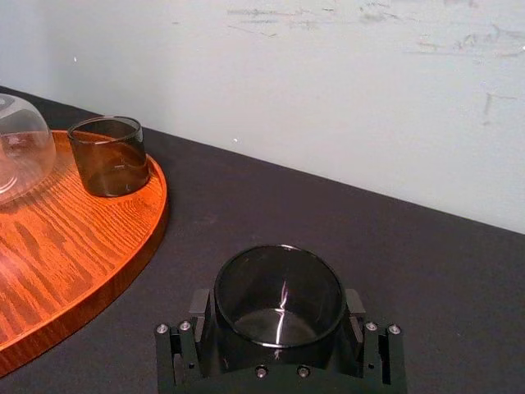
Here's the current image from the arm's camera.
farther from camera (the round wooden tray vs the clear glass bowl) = The clear glass bowl.
